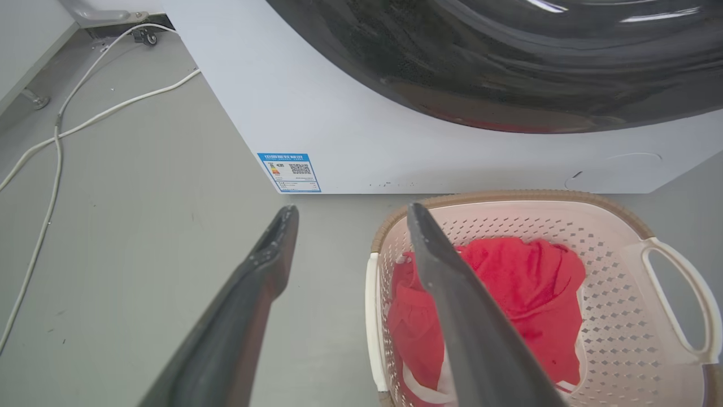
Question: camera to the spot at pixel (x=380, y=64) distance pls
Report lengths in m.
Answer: Around 0.22 metres.

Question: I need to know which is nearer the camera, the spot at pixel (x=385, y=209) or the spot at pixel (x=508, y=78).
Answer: The spot at pixel (x=508, y=78).

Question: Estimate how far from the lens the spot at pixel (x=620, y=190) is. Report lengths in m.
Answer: Around 0.46 metres.

